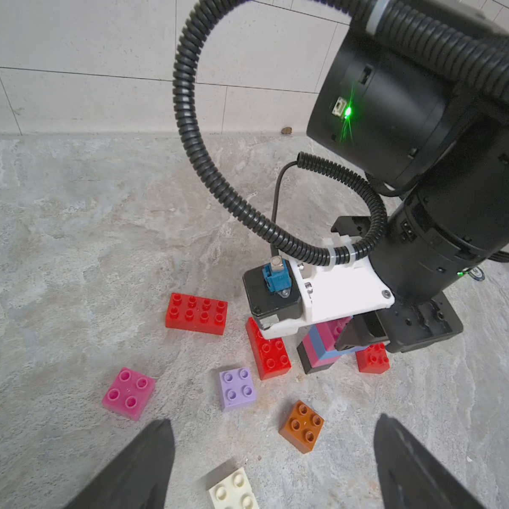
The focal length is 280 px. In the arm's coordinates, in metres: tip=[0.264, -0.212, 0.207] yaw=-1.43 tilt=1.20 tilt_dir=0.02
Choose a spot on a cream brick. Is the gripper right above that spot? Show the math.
Cream brick: at (235, 489)
Spot straight below the gripper: (212, 486)
Error right in the picture ≈ 0.018 m
Error up in the picture ≈ -0.002 m
Picture right, in the arm's axes = (cos(yaw), sin(yaw)) = (cos(-1.43), sin(-1.43)) = (0.140, -0.990)
Picture up, in the arm's axes = (-sin(yaw), cos(yaw)) = (0.990, 0.140)
Move = error right * picture right + error up * picture up = 0.018 * (0.140, -0.990) + (-0.002) * (0.990, 0.140) = (0.001, -0.018) m
Target = tip + move = (0.264, -0.212) + (0.001, -0.018) = (0.265, -0.230) m
Distance to move = sqrt(0.001^2 + (-0.018)^2) = 0.018 m
Lined up (within 0.02 m)? 0.018 < 0.02, so yes
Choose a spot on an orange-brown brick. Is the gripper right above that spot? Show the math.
Orange-brown brick: at (301, 425)
Spot straight below the gripper: (212, 486)
Error right in the picture ≈ 0.077 m
Error up in the picture ≈ 0.045 m
Picture right, in the arm's axes = (cos(yaw), sin(yaw)) = (cos(-1.43), sin(-1.43)) = (0.140, -0.990)
Picture up, in the arm's axes = (-sin(yaw), cos(yaw)) = (0.990, 0.140)
Move = error right * picture right + error up * picture up = 0.077 * (0.140, -0.990) + 0.045 * (0.990, 0.140) = (0.055, -0.070) m
Target = tip + move = (0.264, -0.212) + (0.055, -0.070) = (0.319, -0.282) m
Distance to move = sqrt(0.055^2 + (-0.070)^2) = 0.089 m
Lined up (within 0.02 m)? 0.089 >= 0.02, so no
